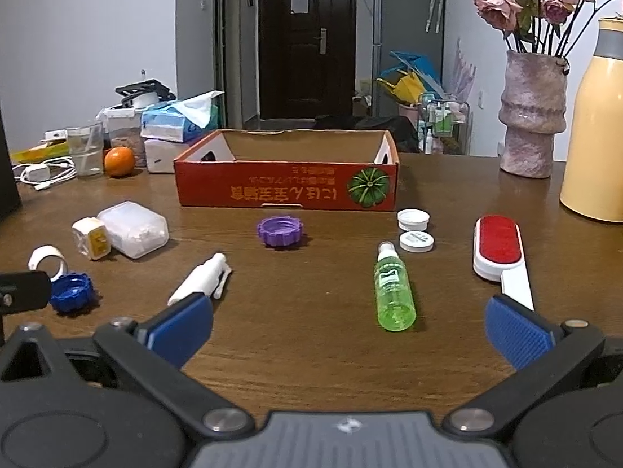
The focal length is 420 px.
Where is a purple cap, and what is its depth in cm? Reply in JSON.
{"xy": [282, 231], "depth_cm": 49.6}
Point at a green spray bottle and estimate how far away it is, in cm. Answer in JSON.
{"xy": [393, 293], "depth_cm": 35.6}
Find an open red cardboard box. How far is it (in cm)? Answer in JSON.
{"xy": [288, 188], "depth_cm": 59.0}
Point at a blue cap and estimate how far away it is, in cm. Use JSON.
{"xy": [72, 291], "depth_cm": 34.5}
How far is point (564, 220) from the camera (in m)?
0.58
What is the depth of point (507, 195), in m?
0.68
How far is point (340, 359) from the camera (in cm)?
32.0
